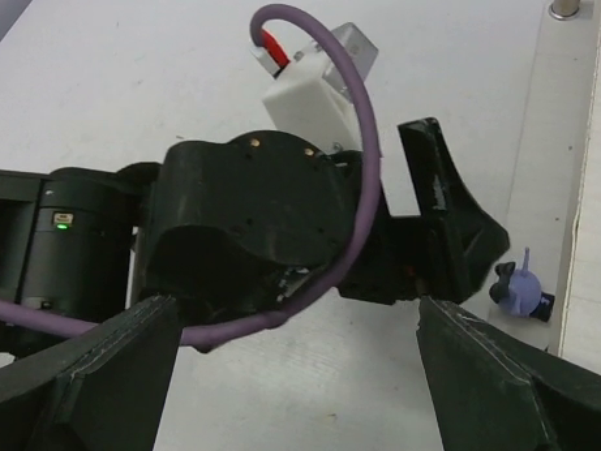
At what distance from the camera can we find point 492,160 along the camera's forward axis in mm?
538

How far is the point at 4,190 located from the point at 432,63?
521 millimetres

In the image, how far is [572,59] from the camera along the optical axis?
19.56 inches

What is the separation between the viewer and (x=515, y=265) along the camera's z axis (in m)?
0.384

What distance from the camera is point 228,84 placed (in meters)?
0.658

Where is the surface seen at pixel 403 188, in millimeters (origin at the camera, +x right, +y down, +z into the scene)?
(109, -39, 544)

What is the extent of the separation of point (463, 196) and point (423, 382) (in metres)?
0.234

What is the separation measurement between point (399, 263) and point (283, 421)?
0.254 m

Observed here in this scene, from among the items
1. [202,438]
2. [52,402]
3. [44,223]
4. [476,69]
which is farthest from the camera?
[476,69]

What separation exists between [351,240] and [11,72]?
76.1cm

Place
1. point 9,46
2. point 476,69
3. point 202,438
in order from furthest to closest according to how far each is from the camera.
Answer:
point 9,46 → point 476,69 → point 202,438

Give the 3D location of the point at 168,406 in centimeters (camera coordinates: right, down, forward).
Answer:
(-12.5, 17.2, 49.0)

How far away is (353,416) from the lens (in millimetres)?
455

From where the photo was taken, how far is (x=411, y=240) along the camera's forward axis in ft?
0.891

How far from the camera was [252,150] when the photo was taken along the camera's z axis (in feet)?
0.601

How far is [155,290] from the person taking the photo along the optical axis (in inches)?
7.52

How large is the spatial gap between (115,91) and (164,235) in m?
0.594

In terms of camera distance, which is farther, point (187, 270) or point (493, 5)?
point (493, 5)

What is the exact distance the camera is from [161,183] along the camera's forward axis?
7.20 inches

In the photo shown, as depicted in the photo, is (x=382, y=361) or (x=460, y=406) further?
(x=382, y=361)

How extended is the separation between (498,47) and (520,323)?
1.174 feet

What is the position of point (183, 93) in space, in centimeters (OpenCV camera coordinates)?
(-15.4, -17.3, 66.7)
